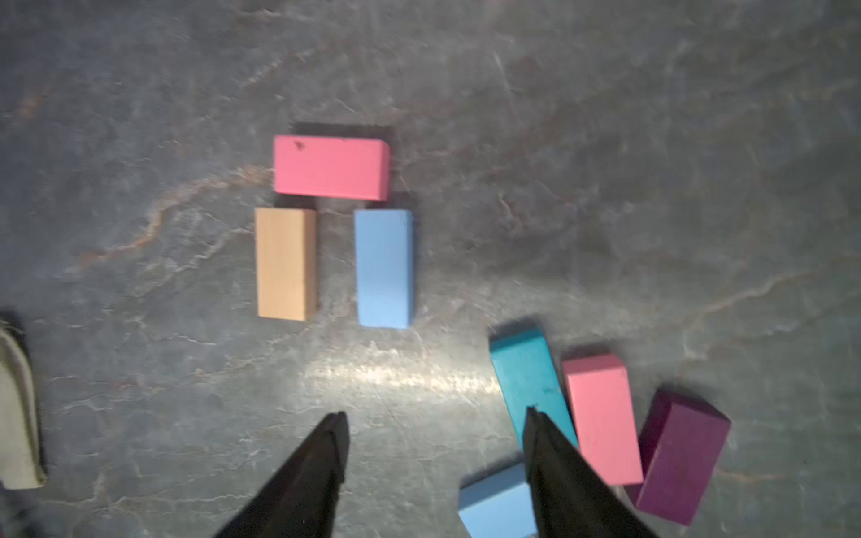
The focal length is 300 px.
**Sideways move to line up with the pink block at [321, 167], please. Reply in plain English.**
Compared with the fingertips, the pink block at [321, 167] sits off to the side by 6.1 centimetres left.

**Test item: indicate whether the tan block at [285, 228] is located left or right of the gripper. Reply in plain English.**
For alignment with the tan block at [285, 228], the direction of travel is left.

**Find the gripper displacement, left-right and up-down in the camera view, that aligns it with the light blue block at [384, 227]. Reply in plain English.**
Relative to where the gripper currently aims, the light blue block at [384, 227] lies 2.7 centimetres left and 3.2 centimetres up.

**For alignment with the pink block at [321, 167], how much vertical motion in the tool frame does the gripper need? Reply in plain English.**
To line the gripper up with the pink block at [321, 167] in its own frame, it must move 5.8 centimetres up.

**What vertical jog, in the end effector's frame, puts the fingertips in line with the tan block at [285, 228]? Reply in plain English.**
The vertical component of the tan block at [285, 228]'s offset from the gripper axis, in the wrist image, is 2.8 centimetres up.

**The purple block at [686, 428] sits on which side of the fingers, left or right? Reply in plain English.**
To line up with the purple block at [686, 428], the gripper must shift right.

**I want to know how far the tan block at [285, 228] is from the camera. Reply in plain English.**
From where the picture was taken, the tan block at [285, 228] is about 17.0 centimetres away.

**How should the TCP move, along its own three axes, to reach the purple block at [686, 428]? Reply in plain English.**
The TCP reaches the purple block at [686, 428] after a tool-frame translation of 12.7 centimetres right, 5.0 centimetres down and 3.9 centimetres forward.

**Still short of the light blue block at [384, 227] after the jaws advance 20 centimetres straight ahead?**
no

